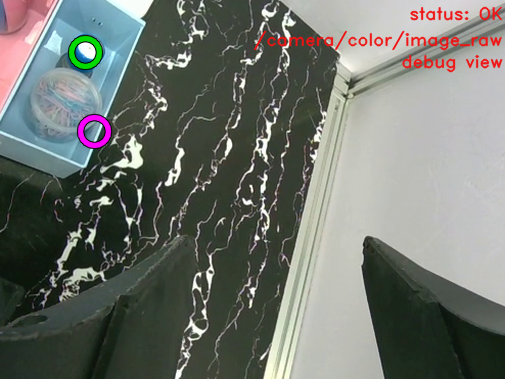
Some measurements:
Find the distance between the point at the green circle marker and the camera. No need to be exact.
0.39m
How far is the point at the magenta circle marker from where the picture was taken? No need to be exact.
0.39m
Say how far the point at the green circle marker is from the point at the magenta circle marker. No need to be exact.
0.07m
